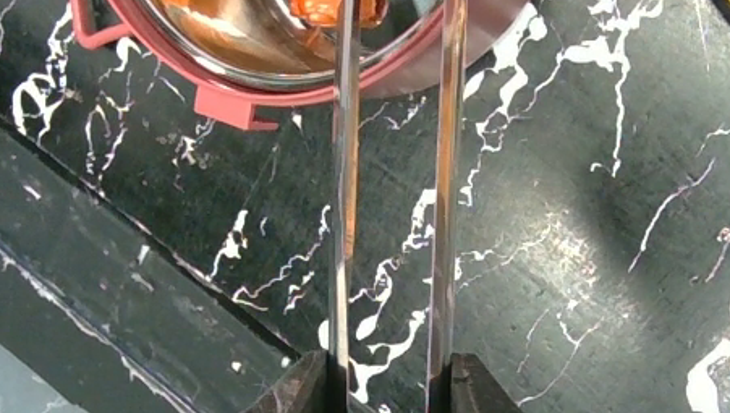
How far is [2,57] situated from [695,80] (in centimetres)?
34.0

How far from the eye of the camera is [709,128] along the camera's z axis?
0.840 feet

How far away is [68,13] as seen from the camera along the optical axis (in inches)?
14.52

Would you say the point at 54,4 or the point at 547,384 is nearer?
the point at 547,384

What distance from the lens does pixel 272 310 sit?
349 mm

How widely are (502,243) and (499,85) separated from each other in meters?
0.065

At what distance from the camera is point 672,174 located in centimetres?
26.4

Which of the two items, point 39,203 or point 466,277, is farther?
point 39,203

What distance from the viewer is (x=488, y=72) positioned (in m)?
0.287

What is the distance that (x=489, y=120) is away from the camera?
29.1 centimetres

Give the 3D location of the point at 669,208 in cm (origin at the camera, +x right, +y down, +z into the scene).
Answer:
(11.9, 0.0, 26.6)

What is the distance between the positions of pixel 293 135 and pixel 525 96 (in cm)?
10.7

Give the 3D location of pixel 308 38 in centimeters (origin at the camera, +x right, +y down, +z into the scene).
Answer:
(-2.3, -6.9, 30.5)

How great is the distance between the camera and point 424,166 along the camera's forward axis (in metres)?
0.305

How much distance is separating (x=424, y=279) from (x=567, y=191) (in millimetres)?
74

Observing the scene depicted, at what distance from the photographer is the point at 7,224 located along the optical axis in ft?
1.360

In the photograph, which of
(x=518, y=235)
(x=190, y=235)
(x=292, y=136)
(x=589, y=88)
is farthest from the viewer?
(x=190, y=235)

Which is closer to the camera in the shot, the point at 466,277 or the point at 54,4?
the point at 466,277

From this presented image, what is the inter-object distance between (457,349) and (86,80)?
0.748 feet

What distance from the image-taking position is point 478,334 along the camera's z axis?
30.6cm

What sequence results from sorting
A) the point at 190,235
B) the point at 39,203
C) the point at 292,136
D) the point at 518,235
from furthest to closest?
the point at 39,203
the point at 190,235
the point at 292,136
the point at 518,235

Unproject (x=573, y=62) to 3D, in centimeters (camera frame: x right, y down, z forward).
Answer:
(8.1, -5.6, 27.3)

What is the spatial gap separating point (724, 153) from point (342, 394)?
19.1 cm
